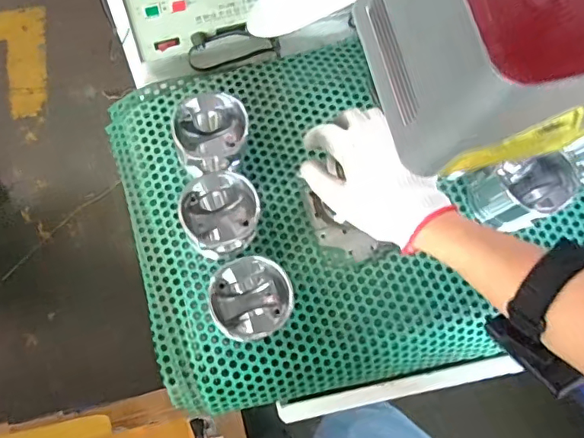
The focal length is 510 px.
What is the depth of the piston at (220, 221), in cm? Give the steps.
Endpoints: (218, 171), (218, 259)
Physical span ≈ 9.3 cm
Apparent span = 259 − 171 = 88 px
Depth = focal length × physical span ÷ apparent span = 510 × 9.3 ÷ 88 = 53.9 cm
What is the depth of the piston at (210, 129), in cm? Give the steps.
Endpoints: (210, 92), (210, 172)
Physical span ≈ 8.8 cm
Apparent span = 172 − 92 = 80 px
Depth = focal length × physical span ÷ apparent span = 510 × 8.8 ÷ 80 = 56.1 cm
